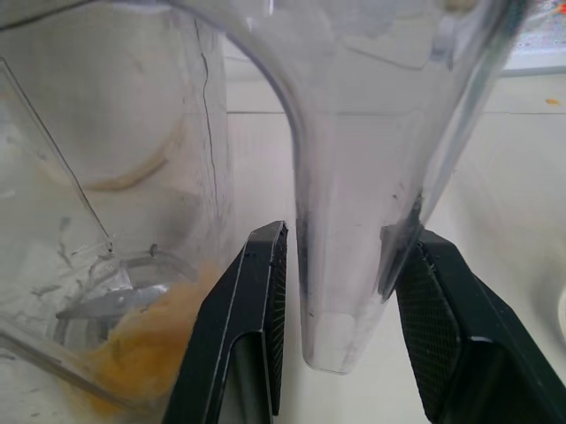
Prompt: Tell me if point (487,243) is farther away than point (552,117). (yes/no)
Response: no

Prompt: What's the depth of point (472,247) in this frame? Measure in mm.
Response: 212 millimeters.

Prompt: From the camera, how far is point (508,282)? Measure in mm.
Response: The camera is 195 millimeters from point (508,282).

